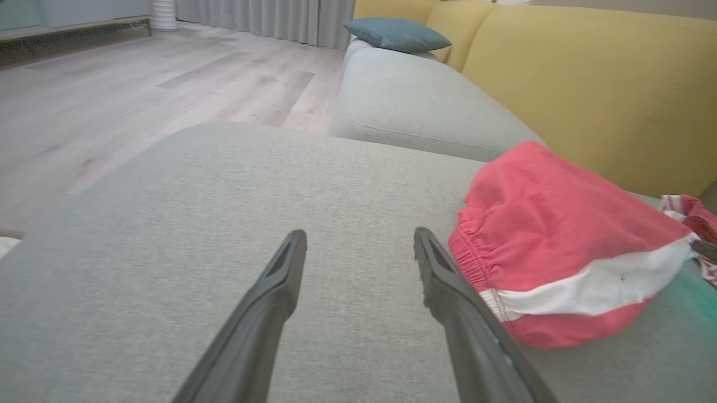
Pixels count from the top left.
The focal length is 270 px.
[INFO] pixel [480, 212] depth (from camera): 8.9 inches.
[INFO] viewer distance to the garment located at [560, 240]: 7.1 inches.
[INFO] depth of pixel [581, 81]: 26.5 inches.
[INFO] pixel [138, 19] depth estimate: 83.0 inches.
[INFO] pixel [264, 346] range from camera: 2.5 inches.
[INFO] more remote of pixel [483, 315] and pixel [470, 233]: Pixel [470, 233].
